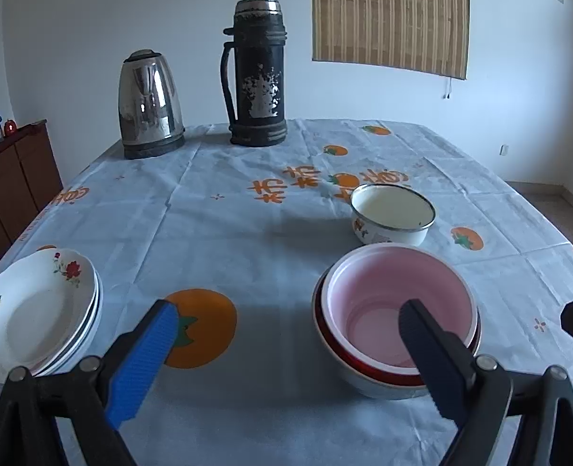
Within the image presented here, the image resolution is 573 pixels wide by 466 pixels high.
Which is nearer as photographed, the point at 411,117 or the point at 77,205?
the point at 77,205

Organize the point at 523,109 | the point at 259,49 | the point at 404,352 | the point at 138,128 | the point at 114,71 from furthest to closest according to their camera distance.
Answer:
the point at 523,109
the point at 114,71
the point at 138,128
the point at 259,49
the point at 404,352

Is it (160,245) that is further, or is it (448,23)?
(448,23)

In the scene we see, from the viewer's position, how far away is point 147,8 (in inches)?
51.21

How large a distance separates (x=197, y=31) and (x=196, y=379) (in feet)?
6.301

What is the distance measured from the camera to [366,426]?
0.567 ft

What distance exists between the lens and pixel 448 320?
196mm

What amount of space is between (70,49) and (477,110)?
3.178m

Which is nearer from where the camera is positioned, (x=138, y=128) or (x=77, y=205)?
(x=77, y=205)

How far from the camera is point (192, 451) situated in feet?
0.506

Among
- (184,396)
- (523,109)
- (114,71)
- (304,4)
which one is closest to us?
(184,396)

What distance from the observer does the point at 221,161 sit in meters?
0.552

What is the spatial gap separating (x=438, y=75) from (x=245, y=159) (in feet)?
6.248

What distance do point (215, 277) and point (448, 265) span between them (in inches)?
8.97

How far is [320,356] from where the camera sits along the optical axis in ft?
0.741

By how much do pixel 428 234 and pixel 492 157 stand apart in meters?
2.424

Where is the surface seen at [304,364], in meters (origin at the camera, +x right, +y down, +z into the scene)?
(0.015, 0.107, 0.220)

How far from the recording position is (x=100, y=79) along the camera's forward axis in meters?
1.543

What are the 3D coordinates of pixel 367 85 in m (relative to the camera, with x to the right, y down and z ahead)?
(0.554, -0.998, 1.736)

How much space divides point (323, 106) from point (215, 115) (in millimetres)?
733

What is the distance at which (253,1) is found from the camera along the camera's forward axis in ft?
1.466

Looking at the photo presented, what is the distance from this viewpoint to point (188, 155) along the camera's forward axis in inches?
23.29

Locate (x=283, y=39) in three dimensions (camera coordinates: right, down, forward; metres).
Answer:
(-0.007, -0.406, 0.514)
